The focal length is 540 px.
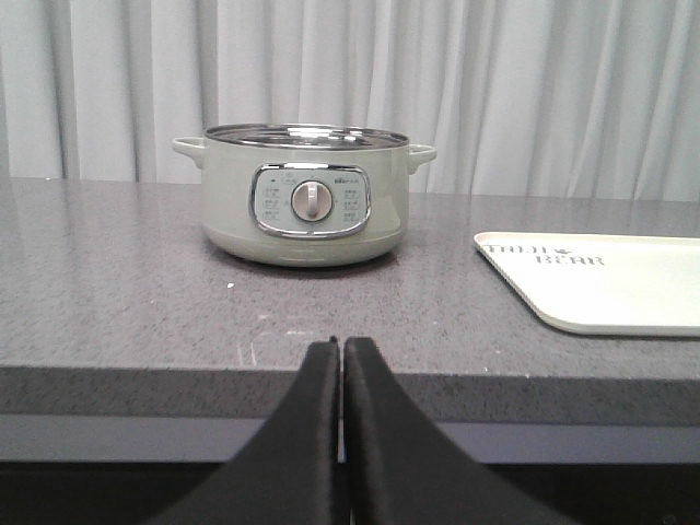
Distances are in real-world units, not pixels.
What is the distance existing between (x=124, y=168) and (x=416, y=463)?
1.01 m

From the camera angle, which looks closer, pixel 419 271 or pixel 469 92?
pixel 419 271

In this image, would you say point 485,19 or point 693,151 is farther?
point 693,151

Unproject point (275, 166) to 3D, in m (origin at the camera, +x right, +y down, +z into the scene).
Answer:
(-0.058, -0.070, 0.518)

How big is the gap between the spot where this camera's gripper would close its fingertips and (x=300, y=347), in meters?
0.30

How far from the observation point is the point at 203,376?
0.39 m

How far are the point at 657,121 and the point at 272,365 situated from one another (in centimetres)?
90.3

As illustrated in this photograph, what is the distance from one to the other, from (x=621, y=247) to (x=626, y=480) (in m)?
0.34

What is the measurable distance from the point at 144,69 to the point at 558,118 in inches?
29.20

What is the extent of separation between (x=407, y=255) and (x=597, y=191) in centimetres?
57.1

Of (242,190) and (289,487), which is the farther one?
(242,190)

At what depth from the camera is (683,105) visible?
3.229ft

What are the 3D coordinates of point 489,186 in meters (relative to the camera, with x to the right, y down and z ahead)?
(0.285, -0.100, 1.006)

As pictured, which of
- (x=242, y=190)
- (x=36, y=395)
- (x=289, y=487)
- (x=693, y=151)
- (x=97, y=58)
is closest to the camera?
(x=289, y=487)

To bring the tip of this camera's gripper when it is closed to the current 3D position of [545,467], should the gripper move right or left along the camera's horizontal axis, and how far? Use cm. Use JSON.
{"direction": "right", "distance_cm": 14.5}

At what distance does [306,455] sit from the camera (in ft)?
0.24

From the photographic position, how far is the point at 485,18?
0.93m

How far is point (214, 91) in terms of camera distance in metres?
0.95

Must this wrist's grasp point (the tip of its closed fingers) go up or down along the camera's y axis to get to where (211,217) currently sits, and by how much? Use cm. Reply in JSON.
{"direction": "up", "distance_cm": 5.4}

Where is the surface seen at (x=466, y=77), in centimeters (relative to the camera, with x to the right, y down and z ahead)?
(22.9, -28.7, 95.3)

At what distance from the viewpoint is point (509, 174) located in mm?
999

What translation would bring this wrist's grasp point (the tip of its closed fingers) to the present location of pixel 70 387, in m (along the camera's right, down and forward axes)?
(-0.187, 0.074, 0.264)

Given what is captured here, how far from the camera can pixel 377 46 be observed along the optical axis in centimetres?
92.1

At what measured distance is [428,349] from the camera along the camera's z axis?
42.0 cm

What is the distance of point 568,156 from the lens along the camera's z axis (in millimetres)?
1002

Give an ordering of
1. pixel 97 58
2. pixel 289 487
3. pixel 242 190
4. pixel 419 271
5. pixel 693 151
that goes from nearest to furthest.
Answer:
pixel 289 487
pixel 242 190
pixel 419 271
pixel 97 58
pixel 693 151

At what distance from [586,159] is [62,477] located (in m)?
0.94
